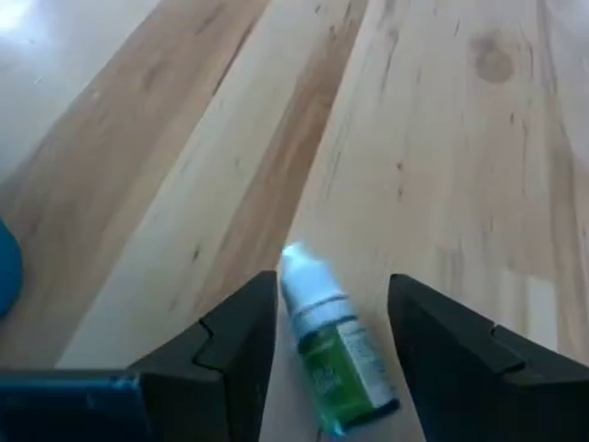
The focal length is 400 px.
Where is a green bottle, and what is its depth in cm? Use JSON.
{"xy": [331, 356], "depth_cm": 9.6}
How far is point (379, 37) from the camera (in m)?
0.192
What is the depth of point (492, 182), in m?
0.155
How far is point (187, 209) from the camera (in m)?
0.129
